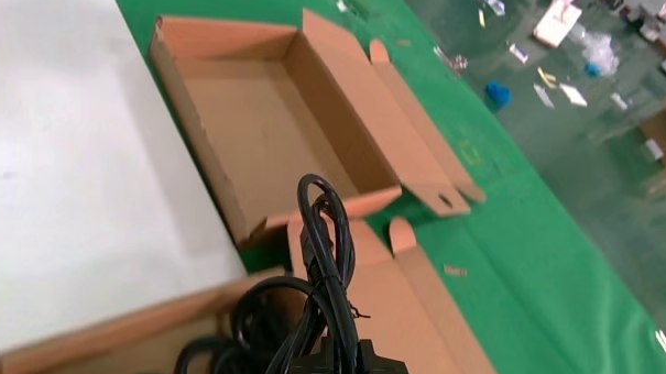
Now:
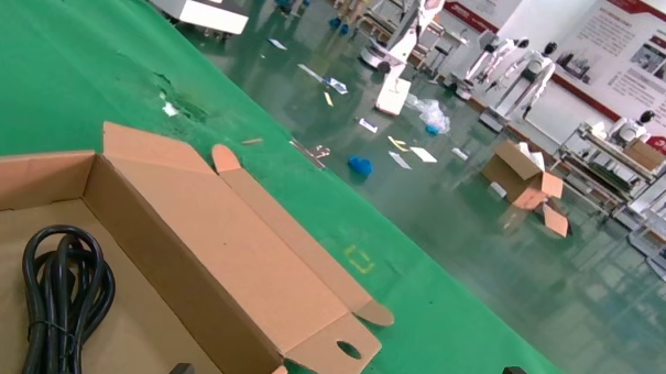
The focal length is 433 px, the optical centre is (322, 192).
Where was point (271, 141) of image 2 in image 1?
[417, 44]
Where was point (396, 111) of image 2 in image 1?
[556, 42]
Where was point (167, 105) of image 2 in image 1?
[340, 1]
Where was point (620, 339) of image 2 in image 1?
out of view
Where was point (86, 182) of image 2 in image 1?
[287, 49]
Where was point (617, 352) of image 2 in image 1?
out of view
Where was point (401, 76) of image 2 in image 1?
[573, 2]
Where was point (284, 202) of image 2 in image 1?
[418, 96]
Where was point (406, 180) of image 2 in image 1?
[547, 121]
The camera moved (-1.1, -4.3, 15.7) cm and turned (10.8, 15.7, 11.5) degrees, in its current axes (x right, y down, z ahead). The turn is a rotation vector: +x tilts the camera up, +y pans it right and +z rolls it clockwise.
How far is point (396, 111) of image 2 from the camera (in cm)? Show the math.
In image 1: (556, 42)
Lens distortion: small
Corrected for the turn = (556, 42) rotated by (-10.8, -15.7, -11.5) degrees = (391, 112)
Shift in x = 391 − 396 = -5 px, too small to triangulate
Estimated depth ≈ 419.9 cm
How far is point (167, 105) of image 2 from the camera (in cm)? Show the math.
In image 1: (340, 1)
Lens distortion: small
Corrected for the turn = (340, 1) rotated by (-10.8, -15.7, -11.5) degrees = (193, 99)
Shift in x = 193 − 167 = 26 px
Pixels from centre = 193 − 322 = -129 px
Depth = (focal length × move right − pixels from centre × move ahead) ÷ shift = (433 × (-1.1) − (-129) × 15.7) ÷ 26 = (-476.3 − (-2025.3)) ÷ 26 = 1549 ÷ 26 = 59.6 cm
